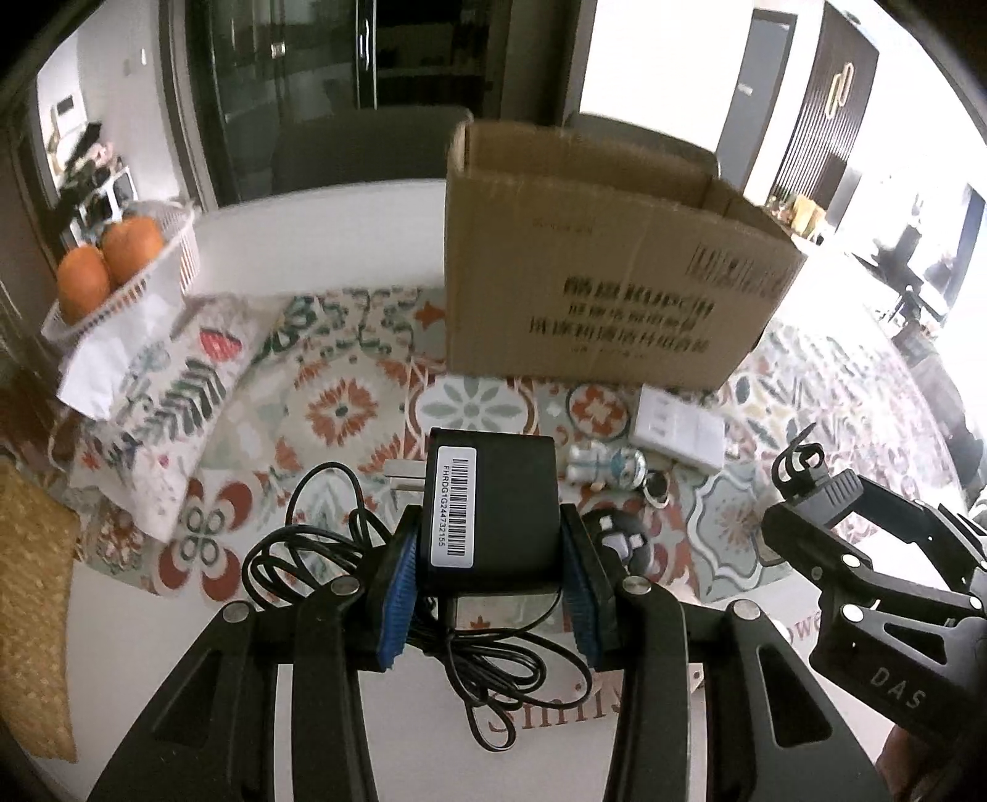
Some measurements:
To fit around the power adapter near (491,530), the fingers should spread four centimetres.
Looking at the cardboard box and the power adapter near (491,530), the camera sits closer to the power adapter.
